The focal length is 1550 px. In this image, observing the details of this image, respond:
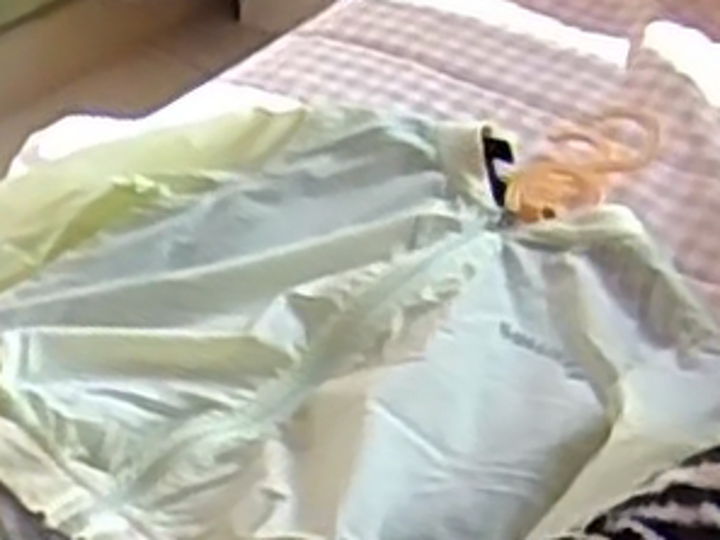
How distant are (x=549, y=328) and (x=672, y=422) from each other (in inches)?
4.65

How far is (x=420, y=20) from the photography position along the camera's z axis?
113.1cm

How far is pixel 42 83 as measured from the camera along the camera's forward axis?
78.88 inches

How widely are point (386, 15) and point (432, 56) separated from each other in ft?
0.233

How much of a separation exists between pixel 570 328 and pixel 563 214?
87mm

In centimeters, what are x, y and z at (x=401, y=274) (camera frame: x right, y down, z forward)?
(2.2, 0.3, 83.6)

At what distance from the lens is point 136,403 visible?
763 mm

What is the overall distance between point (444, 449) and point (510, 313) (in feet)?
0.395

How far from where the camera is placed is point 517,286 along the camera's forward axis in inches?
33.05

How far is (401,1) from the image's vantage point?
1160mm

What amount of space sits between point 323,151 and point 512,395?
0.217 metres

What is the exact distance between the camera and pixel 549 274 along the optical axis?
84.6cm

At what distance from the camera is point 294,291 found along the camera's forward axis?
821 mm

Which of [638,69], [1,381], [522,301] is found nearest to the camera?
[1,381]

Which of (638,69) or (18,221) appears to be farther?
(638,69)

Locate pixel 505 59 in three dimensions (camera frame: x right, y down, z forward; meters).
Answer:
(0.100, -0.144, 1.081)

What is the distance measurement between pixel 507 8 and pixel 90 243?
1.368 feet

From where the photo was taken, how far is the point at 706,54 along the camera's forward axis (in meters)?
1.075

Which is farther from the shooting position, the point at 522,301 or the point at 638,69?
the point at 638,69

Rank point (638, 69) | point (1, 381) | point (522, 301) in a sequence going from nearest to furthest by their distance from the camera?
point (1, 381)
point (522, 301)
point (638, 69)

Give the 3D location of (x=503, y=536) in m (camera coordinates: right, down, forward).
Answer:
(0.064, 0.120, 0.690)

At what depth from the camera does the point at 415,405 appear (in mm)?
741

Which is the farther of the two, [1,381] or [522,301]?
[522,301]
